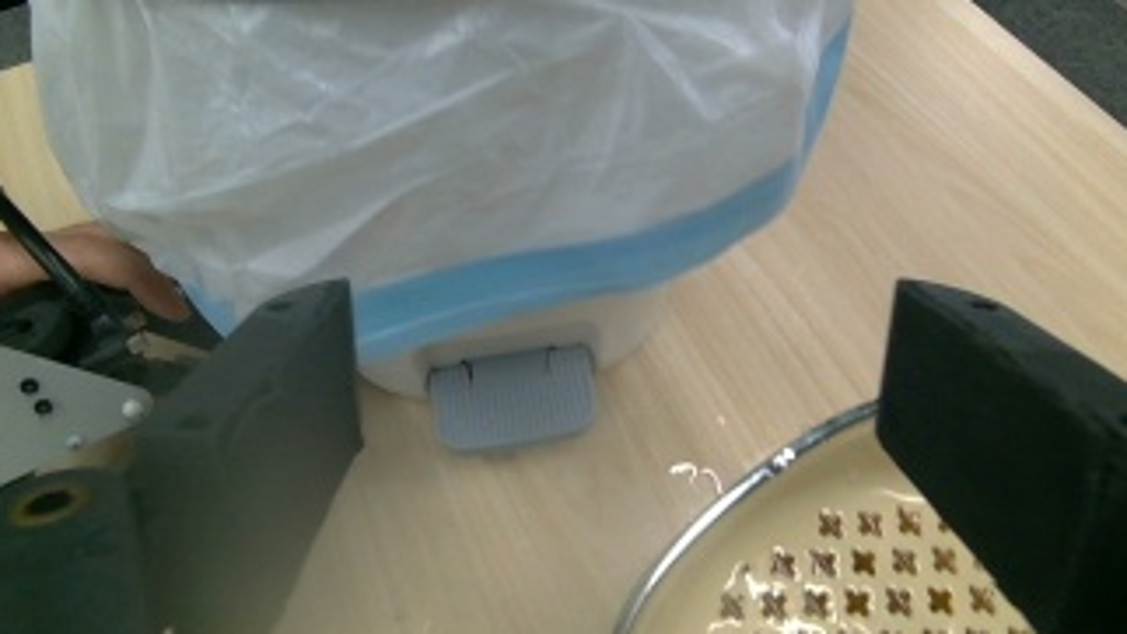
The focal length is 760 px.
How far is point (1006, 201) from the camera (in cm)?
39.8
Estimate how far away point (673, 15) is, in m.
0.149
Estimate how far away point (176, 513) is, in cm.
6.6
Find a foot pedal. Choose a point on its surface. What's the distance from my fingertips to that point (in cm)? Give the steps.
Where the fingertips would meet: at (611, 323), depth ~ 11.2 cm
Foot pedal: at (512, 394), depth ~ 31.7 cm
Forward = object depth - fingertip depth = 31.7 - 11.2 = 20.5 cm
Right of the fingertips ~ -2.5 cm
Down from the fingertips ~ 4.1 cm
Distance = sqrt(forward**2 + right**2 + down**2) = sqrt(20.5**2 + (-2.5)**2 + 4.1**2) = 21.1 cm
